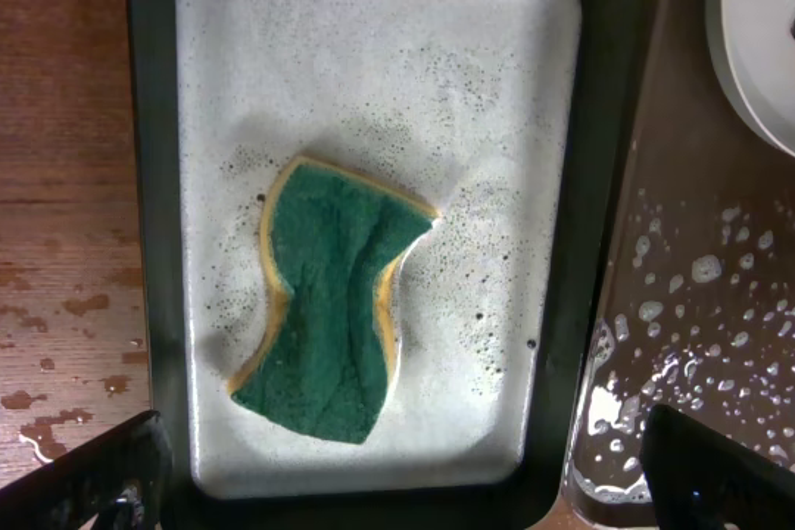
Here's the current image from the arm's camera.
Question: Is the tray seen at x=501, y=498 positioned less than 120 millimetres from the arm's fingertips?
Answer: no

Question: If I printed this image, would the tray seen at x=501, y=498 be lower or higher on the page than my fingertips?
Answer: lower

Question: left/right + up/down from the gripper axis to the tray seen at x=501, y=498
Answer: right by 54 millimetres and down by 172 millimetres

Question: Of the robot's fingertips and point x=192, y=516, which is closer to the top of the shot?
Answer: the robot's fingertips

